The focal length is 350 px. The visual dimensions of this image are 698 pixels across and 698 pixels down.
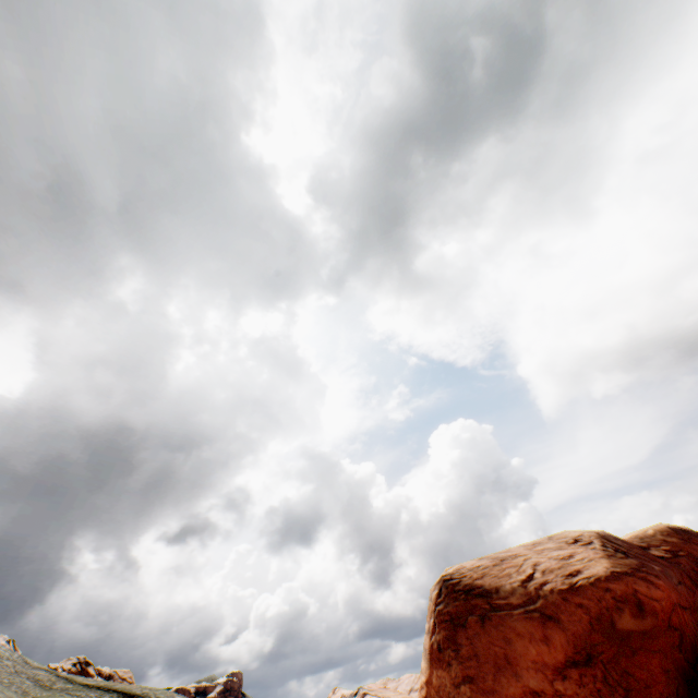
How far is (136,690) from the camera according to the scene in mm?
44500

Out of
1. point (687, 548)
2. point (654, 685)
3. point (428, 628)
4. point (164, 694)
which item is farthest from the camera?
point (164, 694)

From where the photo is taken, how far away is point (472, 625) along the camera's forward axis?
14469mm

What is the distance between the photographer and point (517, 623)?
13.6 meters

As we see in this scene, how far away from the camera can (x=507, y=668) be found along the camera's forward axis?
12898mm

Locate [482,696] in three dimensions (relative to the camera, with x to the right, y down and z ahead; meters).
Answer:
(4.97, 12.92, 12.98)

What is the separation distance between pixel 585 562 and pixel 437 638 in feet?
24.0

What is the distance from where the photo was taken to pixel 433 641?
15.6 meters

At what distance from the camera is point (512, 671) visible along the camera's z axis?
12.8 m

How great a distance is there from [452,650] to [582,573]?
636 centimetres

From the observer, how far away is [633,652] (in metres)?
12.8

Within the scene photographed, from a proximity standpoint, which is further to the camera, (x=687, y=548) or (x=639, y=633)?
(x=687, y=548)

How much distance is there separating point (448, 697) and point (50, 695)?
1945 inches

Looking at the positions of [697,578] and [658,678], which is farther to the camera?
[697,578]

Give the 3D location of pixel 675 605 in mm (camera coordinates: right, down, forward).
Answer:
(13132, 10326, 14031)

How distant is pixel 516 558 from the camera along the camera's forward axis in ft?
56.1

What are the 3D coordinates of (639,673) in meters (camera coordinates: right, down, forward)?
(10.40, 11.61, 12.48)

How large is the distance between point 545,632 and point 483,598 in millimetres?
2517

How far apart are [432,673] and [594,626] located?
7048 mm

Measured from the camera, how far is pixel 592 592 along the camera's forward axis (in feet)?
44.5

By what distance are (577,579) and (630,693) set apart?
3383 millimetres

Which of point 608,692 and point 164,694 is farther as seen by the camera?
point 164,694

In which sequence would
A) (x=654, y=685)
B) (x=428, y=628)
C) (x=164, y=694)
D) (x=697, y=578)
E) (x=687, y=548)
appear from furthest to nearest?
(x=164, y=694) → (x=687, y=548) → (x=697, y=578) → (x=428, y=628) → (x=654, y=685)
